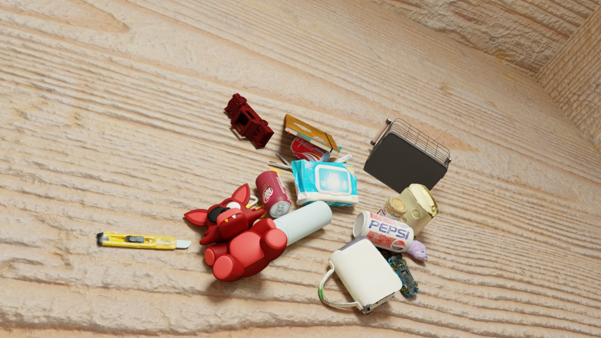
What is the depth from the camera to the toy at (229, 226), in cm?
87.8
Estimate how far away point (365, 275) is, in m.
0.927
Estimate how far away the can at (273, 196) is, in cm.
103.4
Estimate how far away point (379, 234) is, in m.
1.042
